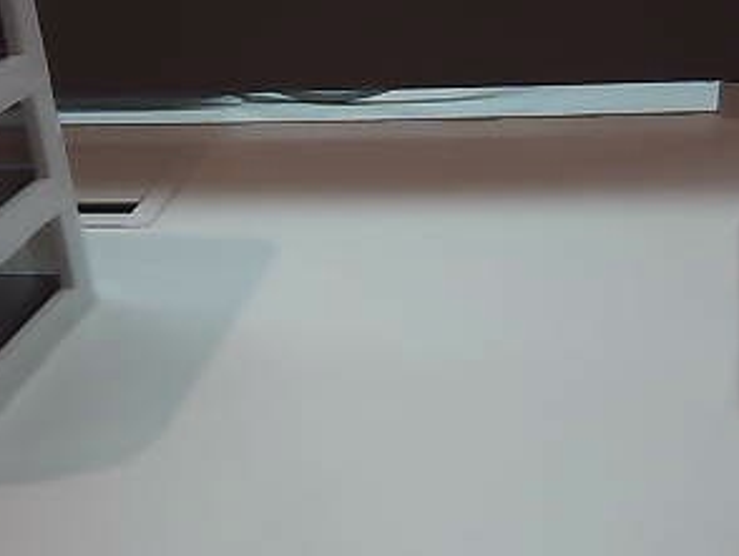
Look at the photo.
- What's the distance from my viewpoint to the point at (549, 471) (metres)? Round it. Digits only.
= 0.37
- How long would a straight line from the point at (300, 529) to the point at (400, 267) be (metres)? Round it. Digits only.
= 0.18
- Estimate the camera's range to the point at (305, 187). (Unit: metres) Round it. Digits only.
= 0.60
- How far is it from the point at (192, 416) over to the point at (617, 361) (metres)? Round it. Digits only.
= 0.16
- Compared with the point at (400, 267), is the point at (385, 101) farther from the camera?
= yes
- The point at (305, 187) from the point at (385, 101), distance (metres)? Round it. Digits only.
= 0.13
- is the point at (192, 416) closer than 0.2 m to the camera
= no
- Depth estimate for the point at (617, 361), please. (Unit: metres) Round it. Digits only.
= 0.43
